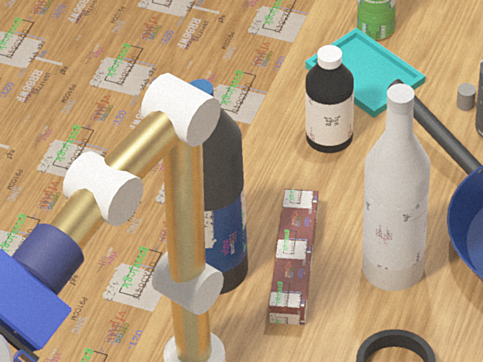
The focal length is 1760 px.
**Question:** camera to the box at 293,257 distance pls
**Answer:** around 7.0 ft

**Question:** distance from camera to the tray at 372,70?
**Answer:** around 7.9 ft

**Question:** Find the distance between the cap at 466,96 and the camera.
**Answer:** around 7.6 ft

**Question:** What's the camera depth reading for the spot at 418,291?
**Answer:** around 7.0 ft

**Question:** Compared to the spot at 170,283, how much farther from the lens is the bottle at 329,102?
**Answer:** around 1.0 ft

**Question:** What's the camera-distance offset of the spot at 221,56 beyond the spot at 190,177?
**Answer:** around 5.0 ft

